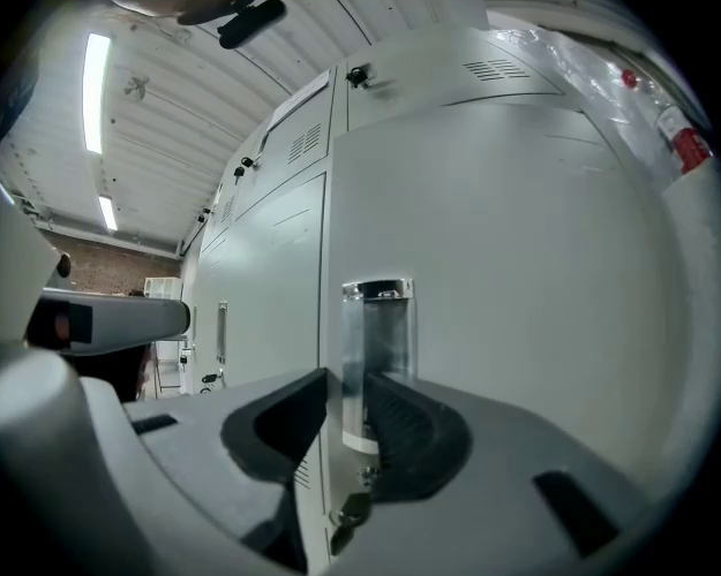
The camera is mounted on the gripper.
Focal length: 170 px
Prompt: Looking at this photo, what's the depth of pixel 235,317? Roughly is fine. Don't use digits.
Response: Twenty-three centimetres

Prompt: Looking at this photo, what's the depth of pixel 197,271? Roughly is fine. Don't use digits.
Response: Forty-four centimetres

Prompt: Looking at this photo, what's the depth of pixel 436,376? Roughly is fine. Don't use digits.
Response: Nine centimetres

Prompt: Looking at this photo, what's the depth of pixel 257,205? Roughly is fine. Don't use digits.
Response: Twenty-six centimetres

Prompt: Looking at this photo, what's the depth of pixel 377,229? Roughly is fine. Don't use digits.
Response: Twelve centimetres

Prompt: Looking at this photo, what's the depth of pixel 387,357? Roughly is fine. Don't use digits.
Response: Ten centimetres

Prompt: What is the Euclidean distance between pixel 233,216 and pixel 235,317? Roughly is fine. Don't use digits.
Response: Twenty-four centimetres

